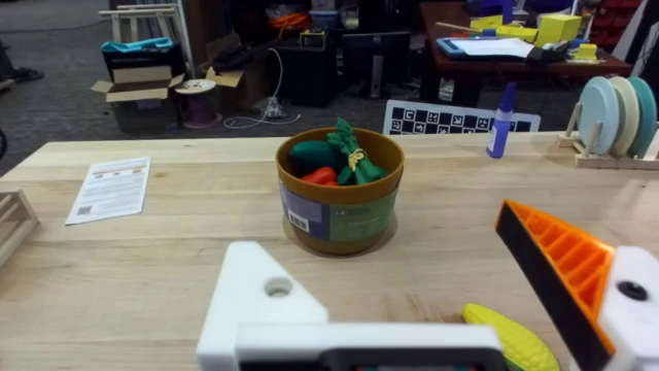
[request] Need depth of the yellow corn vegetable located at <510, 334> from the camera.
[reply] 0.30m
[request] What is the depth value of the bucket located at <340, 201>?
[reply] 0.38m
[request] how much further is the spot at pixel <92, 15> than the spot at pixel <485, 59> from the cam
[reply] 3.43m
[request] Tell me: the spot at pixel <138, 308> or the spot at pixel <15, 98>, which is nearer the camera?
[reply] the spot at pixel <138, 308>
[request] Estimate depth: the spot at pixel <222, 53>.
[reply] 3.18m
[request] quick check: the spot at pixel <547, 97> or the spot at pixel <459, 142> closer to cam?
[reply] the spot at pixel <459, 142>
